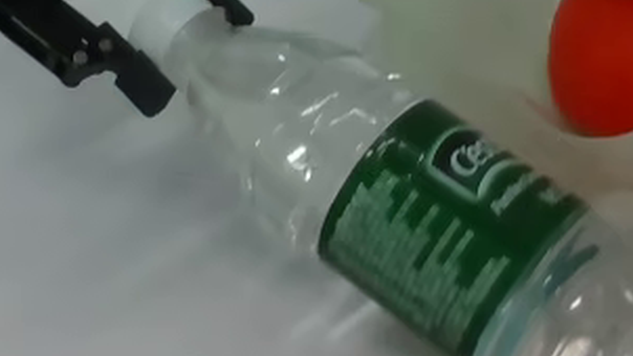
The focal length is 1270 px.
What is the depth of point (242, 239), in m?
0.478
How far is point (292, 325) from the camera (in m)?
0.431
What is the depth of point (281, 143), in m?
0.385
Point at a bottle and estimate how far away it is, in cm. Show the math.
Location: (495, 262)
Edges: (326, 262), (441, 108)
Size in the image = sqrt((441 - 326)^2 + (262 - 108)^2) = 192 px
Actual size: about 5.7 cm
Distance = focal length * actual size / size in the image = 1270 * 5.7 / 192 = 37.7 cm
